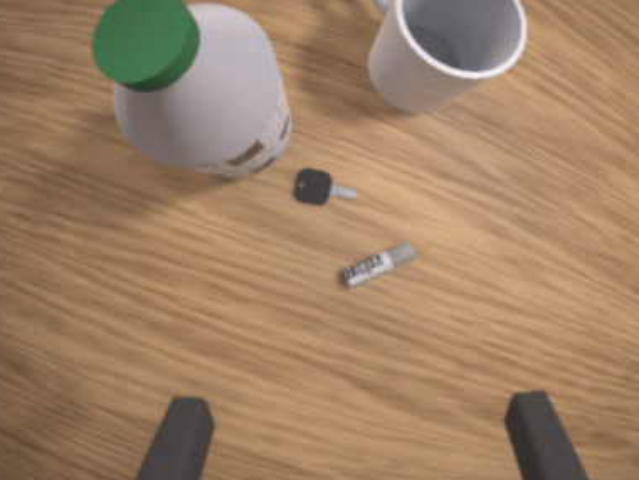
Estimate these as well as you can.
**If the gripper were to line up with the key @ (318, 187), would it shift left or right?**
left

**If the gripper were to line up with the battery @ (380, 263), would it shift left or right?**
right

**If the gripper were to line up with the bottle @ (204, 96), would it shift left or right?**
left

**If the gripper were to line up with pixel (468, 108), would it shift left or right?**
right

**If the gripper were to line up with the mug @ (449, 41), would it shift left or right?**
right

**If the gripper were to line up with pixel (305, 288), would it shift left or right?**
left

